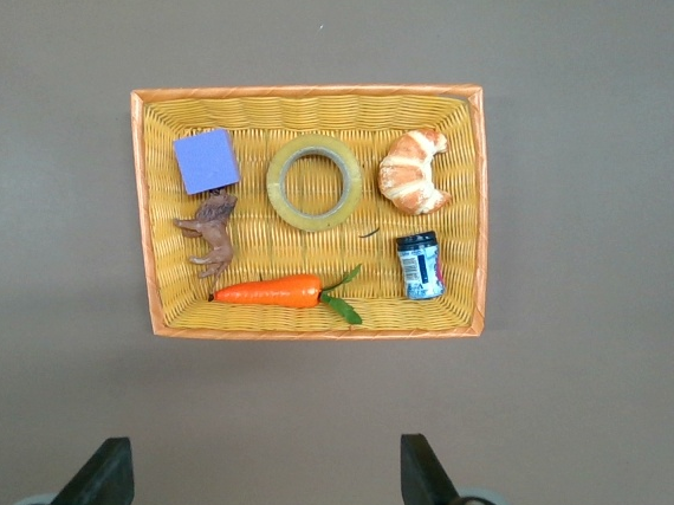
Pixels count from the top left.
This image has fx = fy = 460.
Query: Tap the tape on its left side, camera view. Does the tape end up farther or closer, relative to the purple cube at pixel (205, 155)?
Result: farther
Query: With only a small cloth at hand, which would be harder to cover completely, the basket at pixel (368, 115) or the tape?
Result: the basket
Query: In the camera view, does sliding the tape away from the purple cube at pixel (205, 155) mean moving it right or left?
Result: right
Query: If only a small patch of counter is free, is the tape the worse one to put there rather than the purple cube at pixel (205, 155)?
Result: yes
